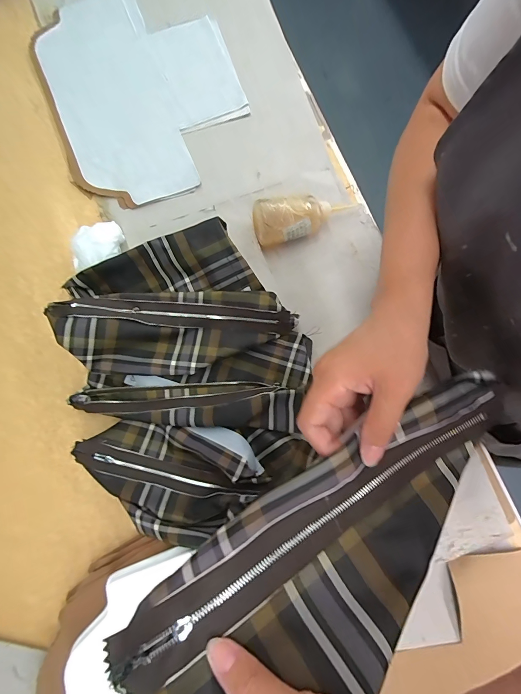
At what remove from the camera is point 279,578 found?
0.681 ft

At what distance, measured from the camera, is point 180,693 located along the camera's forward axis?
180 mm

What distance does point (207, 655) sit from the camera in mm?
185

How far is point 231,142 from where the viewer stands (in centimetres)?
55.7

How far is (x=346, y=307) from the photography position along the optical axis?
1.782 feet

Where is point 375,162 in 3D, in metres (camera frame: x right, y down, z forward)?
(0.584, -0.937, 1.677)

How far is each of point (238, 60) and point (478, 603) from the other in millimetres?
940

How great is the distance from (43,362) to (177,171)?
367mm

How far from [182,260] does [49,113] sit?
0.387 m

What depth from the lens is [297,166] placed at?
0.547 metres

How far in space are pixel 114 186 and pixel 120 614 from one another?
58.7 centimetres

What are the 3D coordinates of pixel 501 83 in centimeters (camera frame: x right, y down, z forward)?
(13.6, -14.8, 18.7)

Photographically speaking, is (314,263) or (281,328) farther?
(314,263)

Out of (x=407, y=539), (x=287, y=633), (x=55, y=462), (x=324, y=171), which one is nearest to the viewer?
(x=287, y=633)

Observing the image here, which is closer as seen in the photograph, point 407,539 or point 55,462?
point 407,539

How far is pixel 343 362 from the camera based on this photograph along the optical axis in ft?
0.739

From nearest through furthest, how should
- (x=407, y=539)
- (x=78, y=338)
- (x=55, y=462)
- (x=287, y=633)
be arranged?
1. (x=287, y=633)
2. (x=407, y=539)
3. (x=78, y=338)
4. (x=55, y=462)

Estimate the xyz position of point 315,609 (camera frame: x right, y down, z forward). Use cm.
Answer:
(3.4, 16.4, 20.7)

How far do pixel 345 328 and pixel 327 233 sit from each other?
15.6cm

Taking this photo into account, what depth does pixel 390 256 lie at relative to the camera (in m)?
0.268

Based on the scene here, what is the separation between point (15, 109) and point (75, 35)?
173 millimetres

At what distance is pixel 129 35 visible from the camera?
1.937ft
